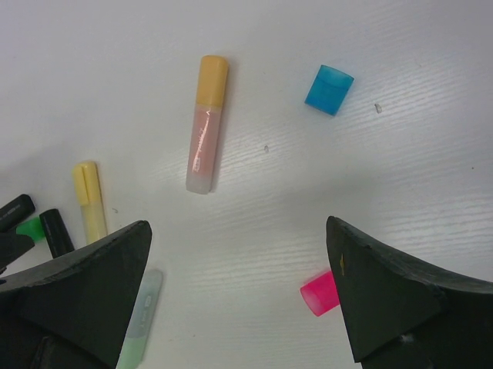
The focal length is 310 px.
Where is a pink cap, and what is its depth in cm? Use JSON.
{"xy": [319, 292], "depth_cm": 24.9}
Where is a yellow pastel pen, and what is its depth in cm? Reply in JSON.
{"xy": [86, 181], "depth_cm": 31.2}
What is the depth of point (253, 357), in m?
0.287
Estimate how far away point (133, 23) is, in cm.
28.6
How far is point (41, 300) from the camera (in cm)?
7.1
